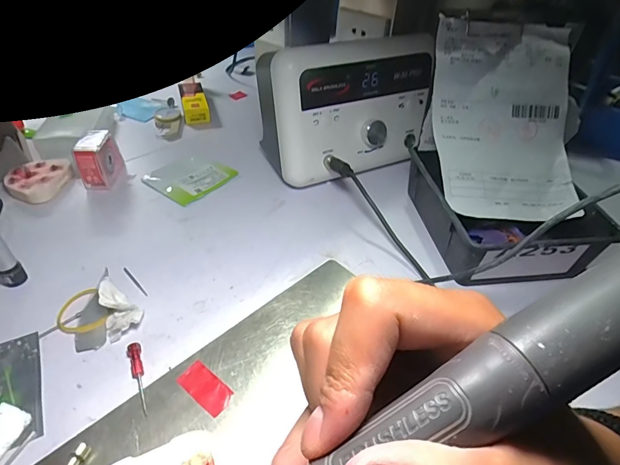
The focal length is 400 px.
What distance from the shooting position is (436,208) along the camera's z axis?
402 millimetres

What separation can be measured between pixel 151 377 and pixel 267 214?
212mm

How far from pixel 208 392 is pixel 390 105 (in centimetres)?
37.0

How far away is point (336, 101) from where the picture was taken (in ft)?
1.446

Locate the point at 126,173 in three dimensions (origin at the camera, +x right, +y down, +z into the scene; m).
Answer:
(-0.229, -0.074, 0.495)

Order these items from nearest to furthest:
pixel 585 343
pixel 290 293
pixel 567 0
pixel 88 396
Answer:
pixel 585 343, pixel 88 396, pixel 290 293, pixel 567 0

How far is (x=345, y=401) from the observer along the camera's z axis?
0.118 meters

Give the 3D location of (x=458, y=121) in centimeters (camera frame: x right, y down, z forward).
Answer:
(15.4, -11.6, 41.3)

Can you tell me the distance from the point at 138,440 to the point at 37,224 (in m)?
0.269

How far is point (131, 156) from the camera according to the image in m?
0.526

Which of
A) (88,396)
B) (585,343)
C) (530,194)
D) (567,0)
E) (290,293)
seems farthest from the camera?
(567,0)

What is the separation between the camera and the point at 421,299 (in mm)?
129

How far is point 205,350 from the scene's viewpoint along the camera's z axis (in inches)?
12.56

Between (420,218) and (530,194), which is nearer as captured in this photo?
(530,194)

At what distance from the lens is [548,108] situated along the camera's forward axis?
1.374ft

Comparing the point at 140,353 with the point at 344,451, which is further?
the point at 140,353

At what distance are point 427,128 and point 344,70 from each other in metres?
0.112

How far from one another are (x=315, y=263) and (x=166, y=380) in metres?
0.171

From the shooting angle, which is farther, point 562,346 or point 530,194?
point 530,194

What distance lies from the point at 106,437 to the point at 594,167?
64.0 cm

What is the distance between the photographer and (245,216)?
446mm

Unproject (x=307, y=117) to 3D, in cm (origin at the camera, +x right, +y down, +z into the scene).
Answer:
(-0.2, -12.5, 43.2)

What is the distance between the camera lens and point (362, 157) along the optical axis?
0.487m
